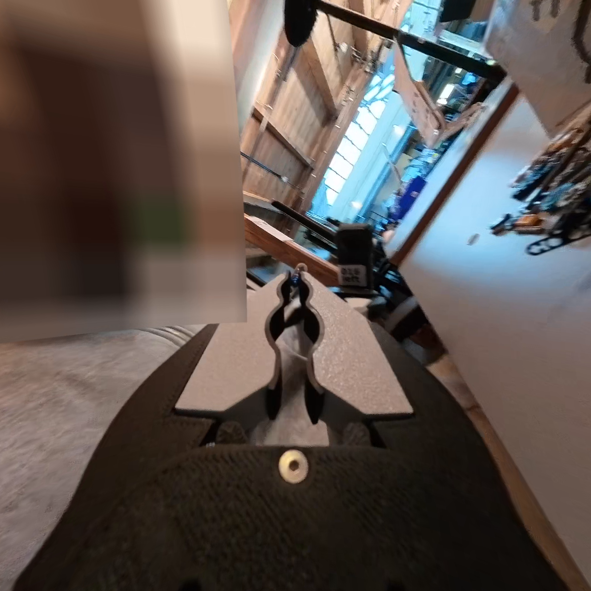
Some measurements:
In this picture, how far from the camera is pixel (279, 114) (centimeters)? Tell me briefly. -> Pixel (279, 114) sits 434.0 centimeters from the camera.
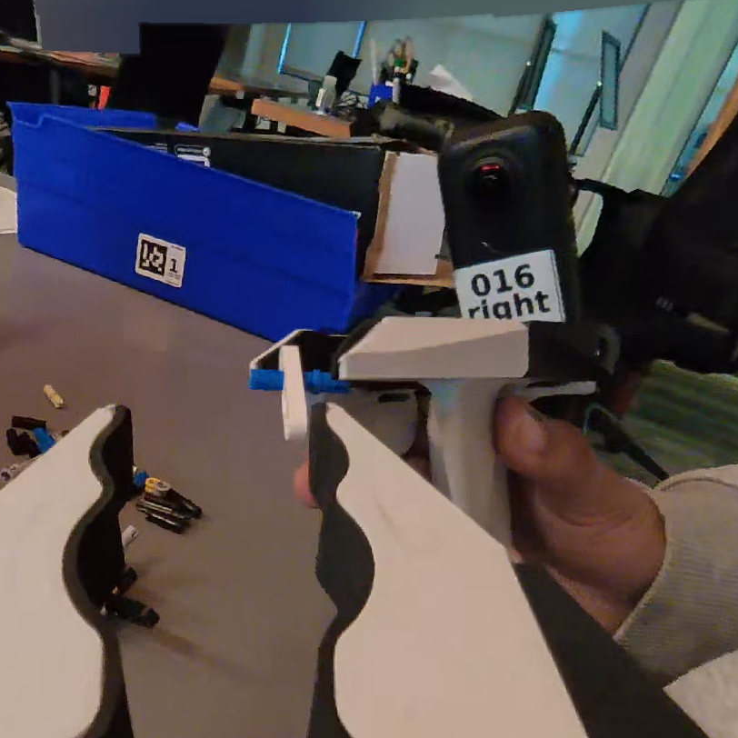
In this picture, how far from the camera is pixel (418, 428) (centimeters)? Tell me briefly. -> Pixel (418, 428) sits 26.6 centimeters from the camera.
